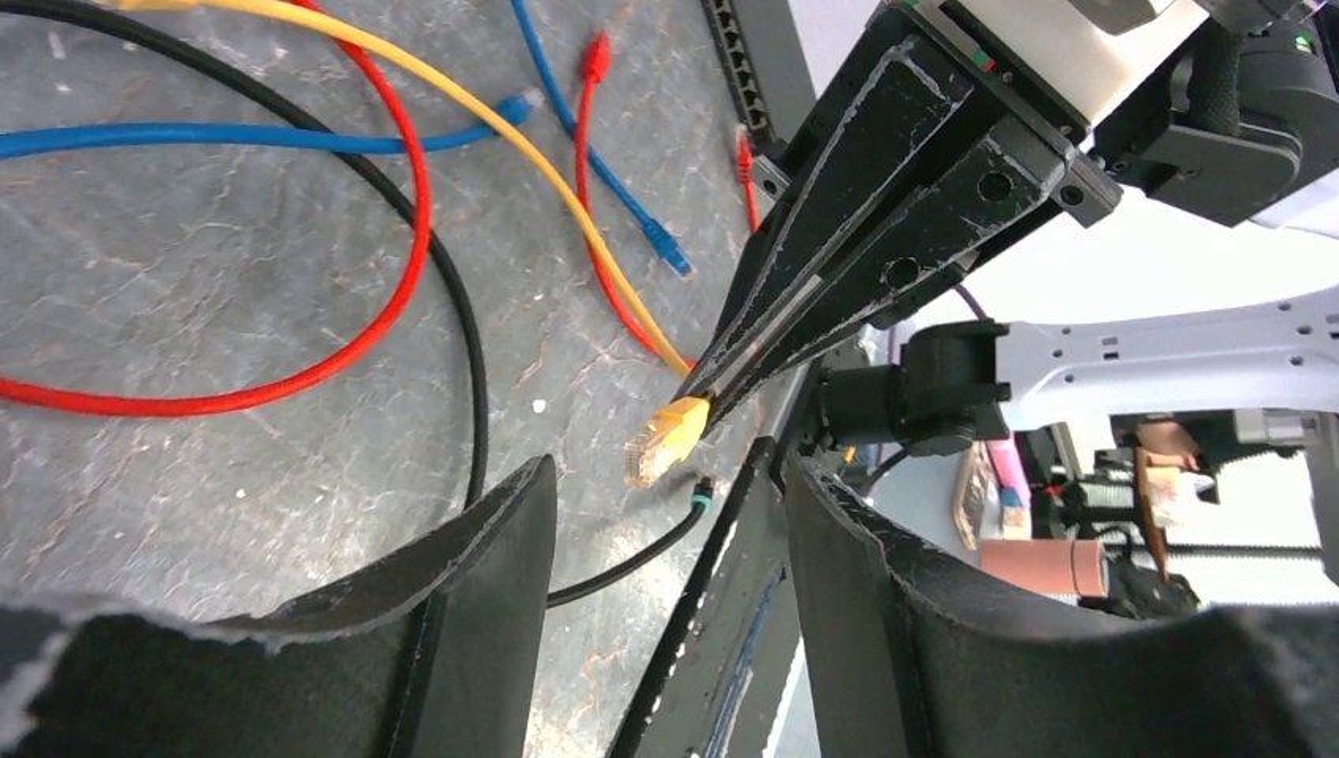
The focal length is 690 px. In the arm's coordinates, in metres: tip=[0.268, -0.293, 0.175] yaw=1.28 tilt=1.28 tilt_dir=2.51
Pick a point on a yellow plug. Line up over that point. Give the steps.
Yellow plug: at (667, 438)
Going straight down, the gripper lands at: (340, 501)
Gap right in the image ≈ 0.020 m
Gap up in the image ≈ 0.011 m
Image right, in the arm's axes = (cos(yaw), sin(yaw)) = (cos(1.28), sin(1.28)) = (0.287, 0.958)
Image up, in the arm's axes = (-sin(yaw), cos(yaw)) = (-0.958, 0.287)
Move = gap right × image right + gap up × image up = 0.020 × (0.287, 0.958) + 0.011 × (-0.958, 0.287) = (-0.005, 0.022) m
Target = tip + move = (0.268, -0.293) + (-0.005, 0.022) = (0.263, -0.271) m
Distance to move = √((-0.005)² + 0.022²) = 0.023 m
Lined up to begin with (within 0.02 m)? 0.023 ≥ 0.02, so no
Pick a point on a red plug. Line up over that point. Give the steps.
Red plug: at (597, 62)
Going straight down, the gripper lands at: (340, 501)
Gap right in the image ≈ 0.109 m
Gap up in the image ≈ 0.253 m
Image right, in the arm's axes = (cos(yaw), sin(yaw)) = (cos(1.28), sin(1.28)) = (0.287, 0.958)
Image up, in the arm's axes = (-sin(yaw), cos(yaw)) = (-0.958, 0.287)
Move = gap right × image right + gap up × image up = 0.109 × (0.287, 0.958) + 0.253 × (-0.958, 0.287) = (-0.211, 0.177) m
Target = tip + move = (0.268, -0.293) + (-0.211, 0.177) = (0.057, -0.116) m
Distance to move = √((-0.211)² + 0.177²) = 0.275 m
Lined up to begin with (within 0.02 m)? 0.275 ≥ 0.02, so no
